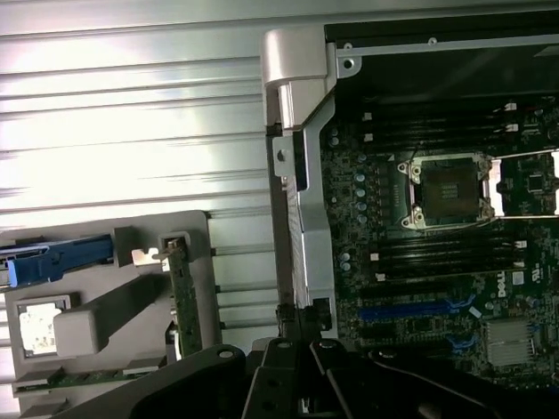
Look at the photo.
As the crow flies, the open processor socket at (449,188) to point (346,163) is 107mm.
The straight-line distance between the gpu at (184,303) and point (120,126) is 199mm.
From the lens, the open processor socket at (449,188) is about 352mm away.
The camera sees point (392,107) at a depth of 349mm.
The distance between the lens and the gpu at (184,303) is 305mm.
